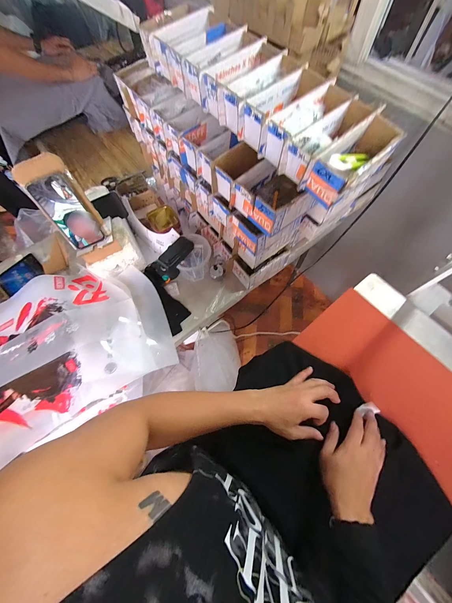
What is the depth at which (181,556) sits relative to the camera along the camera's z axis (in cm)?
17.2

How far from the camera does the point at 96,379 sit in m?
0.547

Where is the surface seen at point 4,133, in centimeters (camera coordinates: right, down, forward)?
(-92.3, -70.1, 98.7)

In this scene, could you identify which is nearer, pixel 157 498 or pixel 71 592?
pixel 71 592

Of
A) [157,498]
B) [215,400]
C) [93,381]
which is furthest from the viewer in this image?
[93,381]

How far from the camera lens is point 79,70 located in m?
1.031

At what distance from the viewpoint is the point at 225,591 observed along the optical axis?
0.572 feet

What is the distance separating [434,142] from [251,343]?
112.3 cm

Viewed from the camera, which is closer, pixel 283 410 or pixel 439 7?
pixel 283 410

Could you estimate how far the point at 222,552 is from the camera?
0.198 meters

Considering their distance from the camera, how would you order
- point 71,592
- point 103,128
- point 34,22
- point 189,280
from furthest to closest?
point 34,22, point 103,128, point 189,280, point 71,592

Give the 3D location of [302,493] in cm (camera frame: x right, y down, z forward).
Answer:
(15.3, 38.4, 47.3)

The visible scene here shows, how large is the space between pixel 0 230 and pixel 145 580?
8.504 ft

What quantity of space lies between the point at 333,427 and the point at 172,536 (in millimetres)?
364

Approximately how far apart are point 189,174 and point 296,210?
0.314 meters

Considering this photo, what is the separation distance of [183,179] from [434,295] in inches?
30.67

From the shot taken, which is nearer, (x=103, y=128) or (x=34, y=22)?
(x=103, y=128)

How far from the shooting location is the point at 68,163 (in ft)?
3.350

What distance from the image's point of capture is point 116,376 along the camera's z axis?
547 mm

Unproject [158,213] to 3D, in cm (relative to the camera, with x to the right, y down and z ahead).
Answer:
(-21.7, -28.2, 76.0)

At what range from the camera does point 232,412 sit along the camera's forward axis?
39.4 centimetres

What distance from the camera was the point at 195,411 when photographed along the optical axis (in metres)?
0.377

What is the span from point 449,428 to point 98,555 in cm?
57.3
